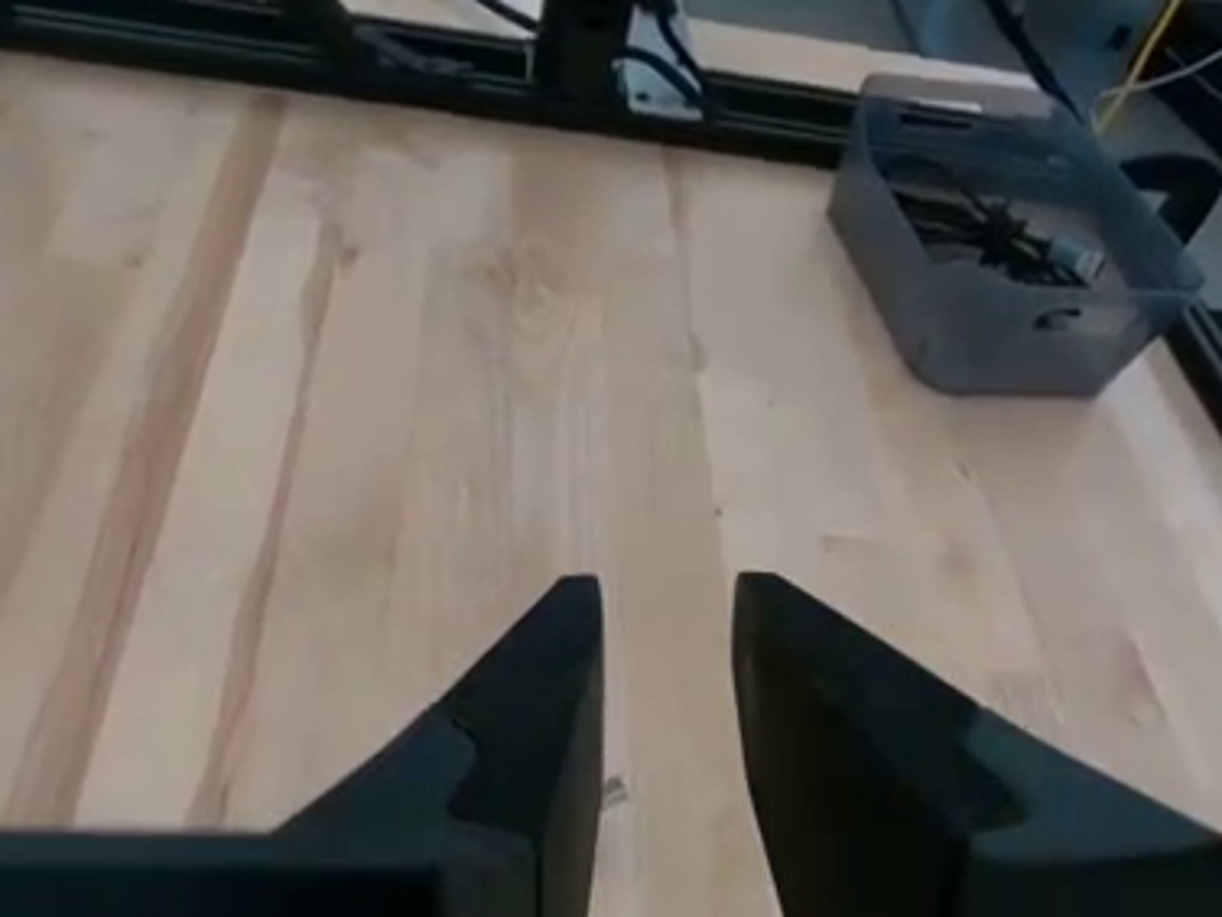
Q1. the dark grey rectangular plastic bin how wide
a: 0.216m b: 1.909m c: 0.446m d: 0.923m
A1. a

